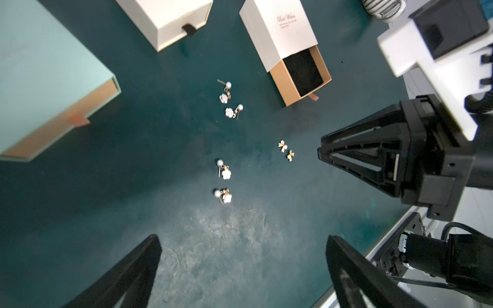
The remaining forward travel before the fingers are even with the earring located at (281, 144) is 17.3 cm.
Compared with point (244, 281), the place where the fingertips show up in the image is higher.
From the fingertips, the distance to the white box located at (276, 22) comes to 26.1 cm.
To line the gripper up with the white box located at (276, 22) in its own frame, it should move 4.4 cm right and 12.8 cm up.
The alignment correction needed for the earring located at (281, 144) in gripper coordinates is 5.6 cm right and 2.2 cm down.
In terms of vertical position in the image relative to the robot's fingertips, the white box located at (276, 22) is further up.
